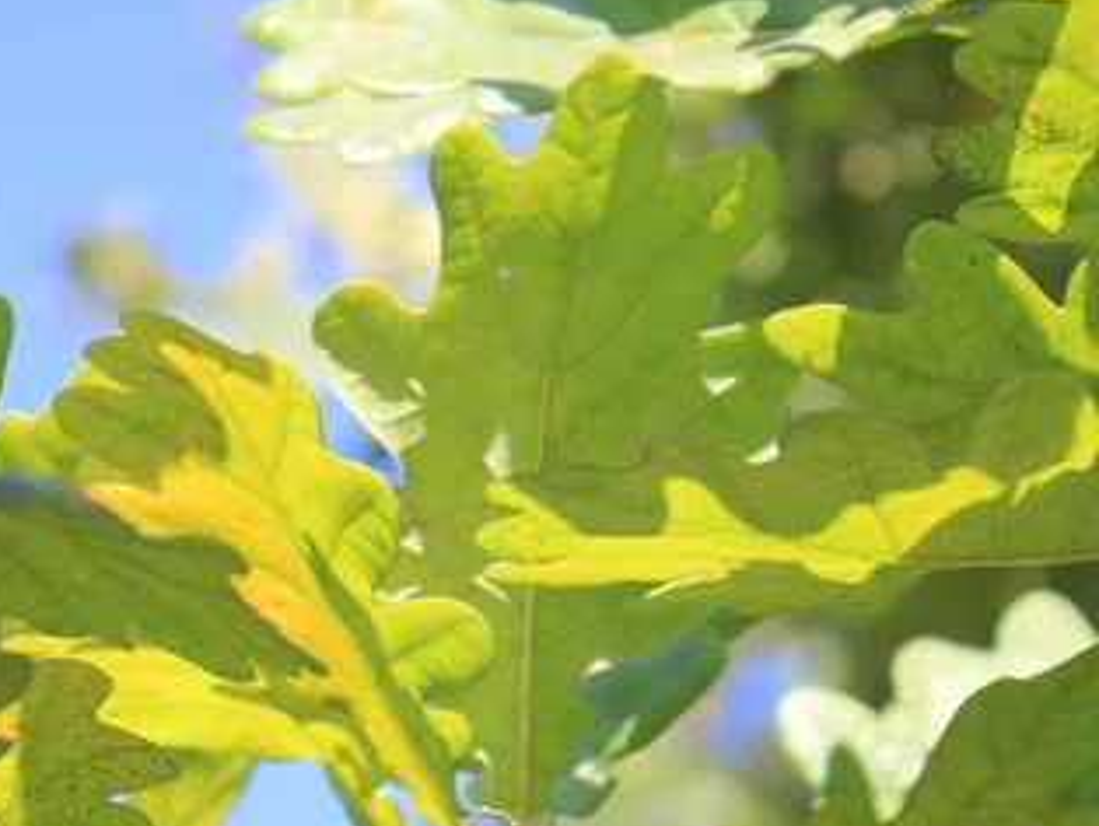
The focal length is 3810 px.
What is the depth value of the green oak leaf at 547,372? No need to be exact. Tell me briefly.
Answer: It's 49 cm away.
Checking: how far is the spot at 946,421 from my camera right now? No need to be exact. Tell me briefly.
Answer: Around 44 cm.
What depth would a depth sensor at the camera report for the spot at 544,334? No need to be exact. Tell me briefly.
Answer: 49 cm from the camera.
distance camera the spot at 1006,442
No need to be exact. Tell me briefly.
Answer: 42 cm, roughly.
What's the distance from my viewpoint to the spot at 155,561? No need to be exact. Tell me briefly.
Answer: It's about 39 cm away.
